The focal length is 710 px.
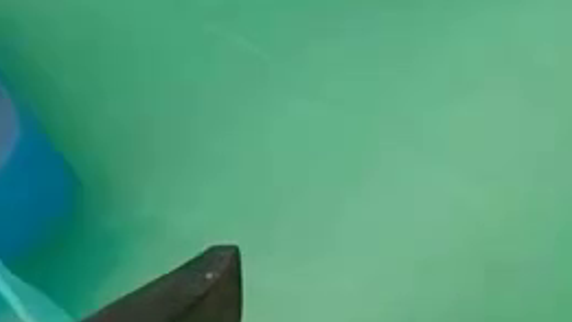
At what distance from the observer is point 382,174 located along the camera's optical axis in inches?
11.46

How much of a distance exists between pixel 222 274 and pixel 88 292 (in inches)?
8.01

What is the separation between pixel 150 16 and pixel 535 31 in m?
0.17

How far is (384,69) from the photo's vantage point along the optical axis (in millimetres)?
308

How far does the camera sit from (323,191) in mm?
292

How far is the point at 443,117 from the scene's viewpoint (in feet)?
0.97

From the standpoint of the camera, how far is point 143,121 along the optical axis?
0.31 metres

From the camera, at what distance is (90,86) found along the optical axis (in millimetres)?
323

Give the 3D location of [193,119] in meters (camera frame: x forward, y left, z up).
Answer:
(0.311, 0.039, 0.018)

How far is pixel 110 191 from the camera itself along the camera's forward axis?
30.5cm

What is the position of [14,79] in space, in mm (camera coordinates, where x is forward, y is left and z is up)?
(330, 121, 36)

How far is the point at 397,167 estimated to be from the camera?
0.29 m

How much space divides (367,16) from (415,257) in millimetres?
112

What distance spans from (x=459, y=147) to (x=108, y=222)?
148mm

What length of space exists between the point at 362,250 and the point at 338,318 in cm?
2.8

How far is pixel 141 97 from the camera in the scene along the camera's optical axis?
12.51 inches

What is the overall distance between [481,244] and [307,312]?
7.3 centimetres

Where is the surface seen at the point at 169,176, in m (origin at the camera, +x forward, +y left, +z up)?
(0.303, 0.048, -0.006)
